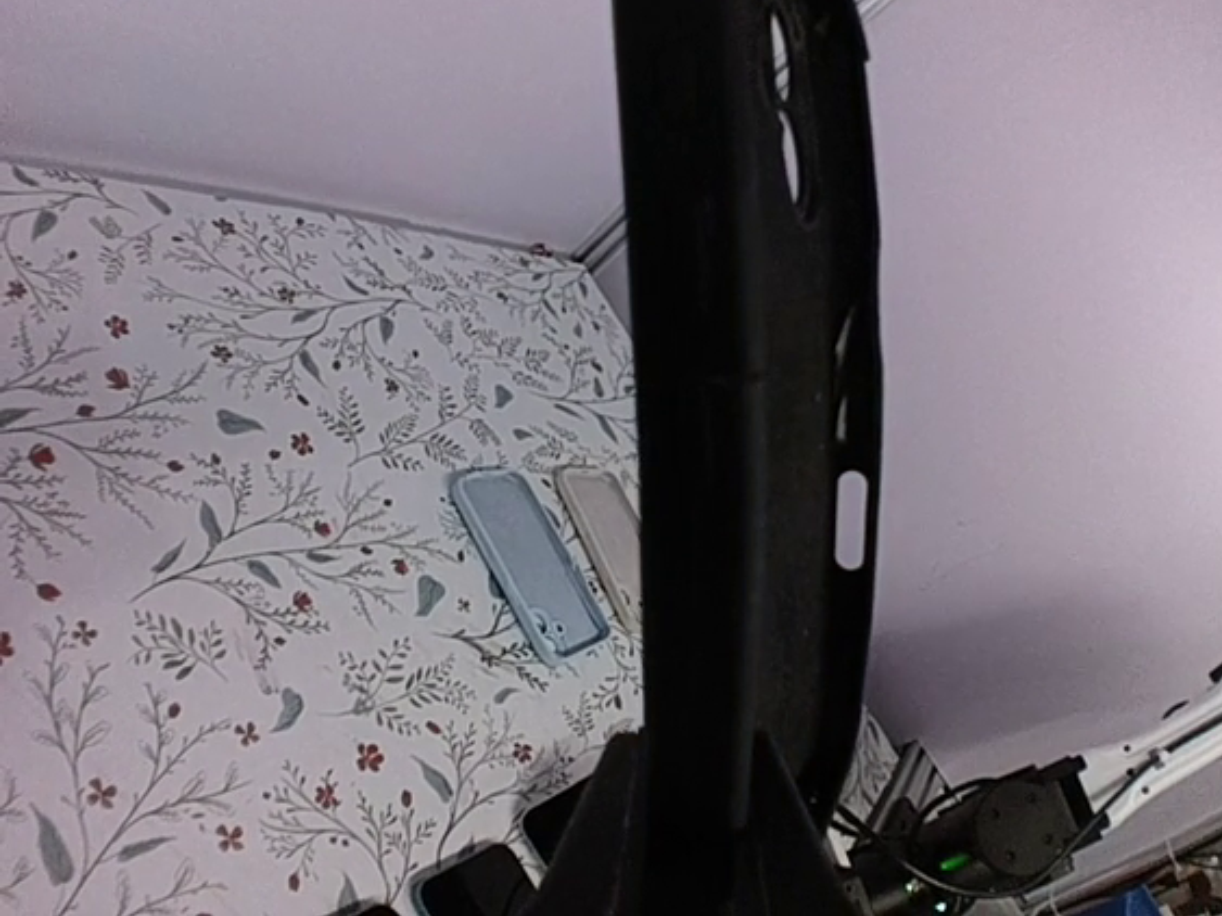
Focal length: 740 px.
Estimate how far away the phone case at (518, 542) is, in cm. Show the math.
Physical size ≈ 15.3 cm
Edge pixels: (480, 471), (579, 652)
Apparent size = √((579 - 480)² + (652 - 471)²) = 206 px
Distance from the camera = focal length · physical size / apparent size = 740 · 15.3 / 206 = 55.0 cm
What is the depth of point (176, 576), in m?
0.308
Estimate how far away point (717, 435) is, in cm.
6.2
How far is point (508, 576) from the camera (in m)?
0.482
